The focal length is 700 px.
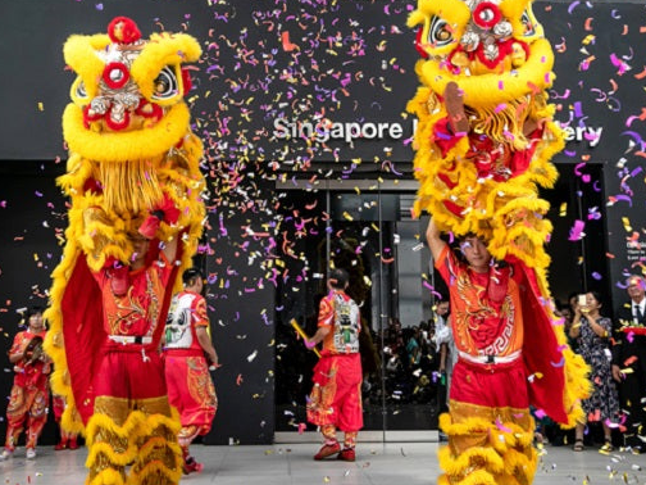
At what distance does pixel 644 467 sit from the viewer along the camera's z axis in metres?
5.92

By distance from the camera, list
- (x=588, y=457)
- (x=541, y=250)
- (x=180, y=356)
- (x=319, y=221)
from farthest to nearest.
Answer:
(x=319, y=221) → (x=588, y=457) → (x=180, y=356) → (x=541, y=250)

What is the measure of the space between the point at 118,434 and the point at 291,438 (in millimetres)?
4467

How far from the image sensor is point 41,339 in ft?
22.6

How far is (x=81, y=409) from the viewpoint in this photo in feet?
12.5

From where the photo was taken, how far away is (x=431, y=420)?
8003 millimetres

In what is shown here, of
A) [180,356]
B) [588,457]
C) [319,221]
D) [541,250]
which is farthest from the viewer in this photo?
[319,221]

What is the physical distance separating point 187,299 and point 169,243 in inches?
76.2

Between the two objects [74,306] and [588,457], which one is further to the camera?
[588,457]

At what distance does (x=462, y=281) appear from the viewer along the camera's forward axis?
3.58 metres

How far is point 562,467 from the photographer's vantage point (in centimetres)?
602

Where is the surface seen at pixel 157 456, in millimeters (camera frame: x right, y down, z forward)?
(-880, 1129, 3729)

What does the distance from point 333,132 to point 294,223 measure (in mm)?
1222

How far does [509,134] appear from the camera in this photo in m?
3.49

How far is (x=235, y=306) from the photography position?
729 centimetres

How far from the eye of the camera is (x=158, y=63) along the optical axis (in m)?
3.65

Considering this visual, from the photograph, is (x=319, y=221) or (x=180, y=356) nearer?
(x=180, y=356)

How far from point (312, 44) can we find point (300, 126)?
911 millimetres

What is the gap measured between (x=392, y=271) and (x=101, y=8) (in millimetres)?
4295

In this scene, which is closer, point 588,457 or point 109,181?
point 109,181

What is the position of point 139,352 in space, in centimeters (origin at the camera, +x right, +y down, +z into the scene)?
(-96, 57, 364)

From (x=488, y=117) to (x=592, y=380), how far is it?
4415 millimetres

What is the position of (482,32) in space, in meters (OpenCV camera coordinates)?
(0.80, -1.05, 3.52)
